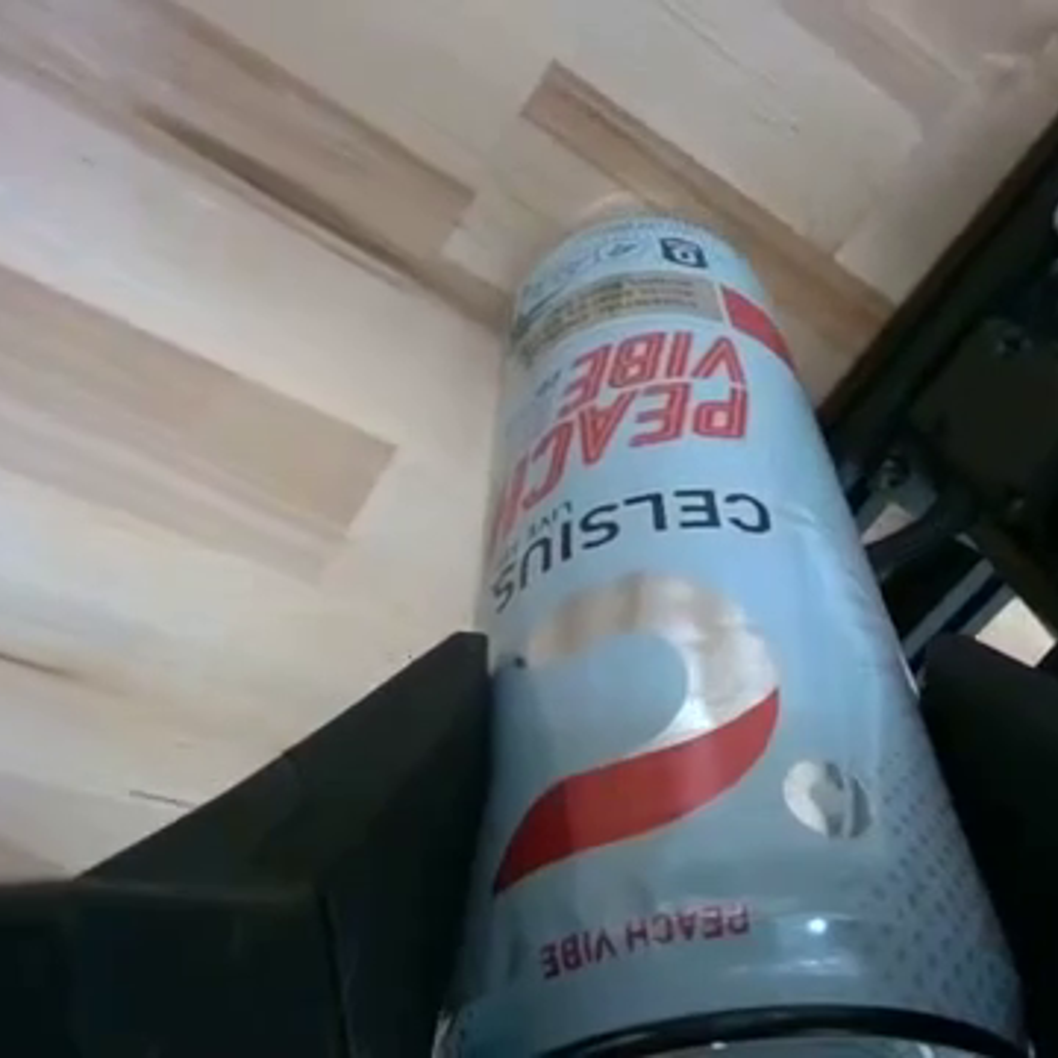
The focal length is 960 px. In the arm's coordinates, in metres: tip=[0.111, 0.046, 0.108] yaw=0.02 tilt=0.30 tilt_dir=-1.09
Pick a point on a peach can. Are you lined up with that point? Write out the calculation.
Peach can: at (633, 442)
Spot straight below the gripper: (733, 682)
Offset right in the image ≈ -0.008 m
Offset up in the image ≈ 0.014 m
Image right, in the arm's axes = (cos(yaw), sin(yaw)) = (cos(0.02), sin(0.02)) = (1.000, 0.020)
Image up, in the arm's axes = (-sin(yaw), cos(yaw)) = (-0.020, 1.000)
Move = offset right × image right + offset up × image up = -0.008 × (1.000, 0.020) + 0.014 × (-0.020, 1.000) = (-0.008, 0.014) m
Target = tip + move = (0.111, 0.046) + (-0.008, 0.014) = (0.103, 0.060) m
Length of the move = √((-0.008)² + 0.014²) = 0.016 m
Lined up (within 0.02 m)? 0.016 < 0.02, so yes
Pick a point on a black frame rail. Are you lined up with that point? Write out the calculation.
Black frame rail: at (997, 324)
Spot straight below the gripper: (733, 682)
Offset right in the image ≈ 0.076 m
Offset up in the image ≈ -0.004 m
Image right, in the arm's axes = (cos(yaw), sin(yaw)) = (cos(0.02), sin(0.02)) = (1.000, 0.020)
Image up, in the arm's axes = (-sin(yaw), cos(yaw)) = (-0.020, 1.000)
Move = offset right × image right + offset up × image up = 0.076 × (1.000, 0.020) + (-0.004) × (-0.020, 1.000) = (0.076, -0.002) m
Target = tip + move = (0.111, 0.046) + (0.076, -0.002) = (0.187, 0.044) m
Length of the move = √(0.076² + (-0.002)²) = 0.076 m
Lined up (within 0.02 m)? 0.076 ≥ 0.02, so no
